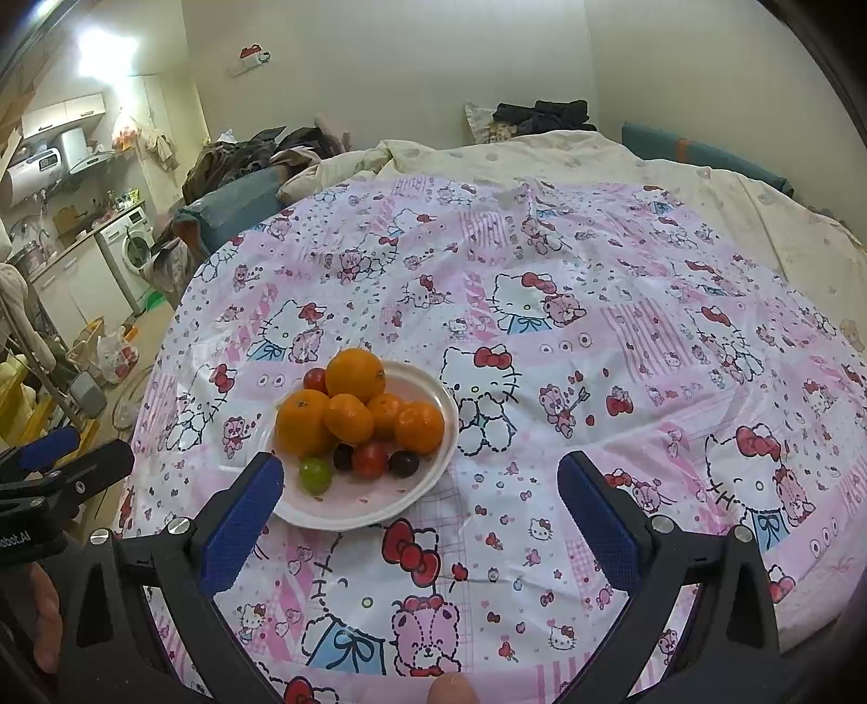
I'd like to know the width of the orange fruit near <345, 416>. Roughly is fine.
Around 5 cm across.
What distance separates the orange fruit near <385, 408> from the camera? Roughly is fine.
About 29 cm from the camera.
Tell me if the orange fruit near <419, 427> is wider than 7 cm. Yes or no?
no
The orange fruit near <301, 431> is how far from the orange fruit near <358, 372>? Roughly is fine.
Approximately 8 cm.
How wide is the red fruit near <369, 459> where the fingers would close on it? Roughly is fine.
Just about 3 cm.
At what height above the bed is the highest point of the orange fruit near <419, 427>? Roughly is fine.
Its top is 3 cm up.
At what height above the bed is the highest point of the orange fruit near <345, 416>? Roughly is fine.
It reaches 5 cm.
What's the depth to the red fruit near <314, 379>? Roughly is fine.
About 32 cm.
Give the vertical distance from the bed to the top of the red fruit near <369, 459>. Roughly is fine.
Its top is 2 cm up.
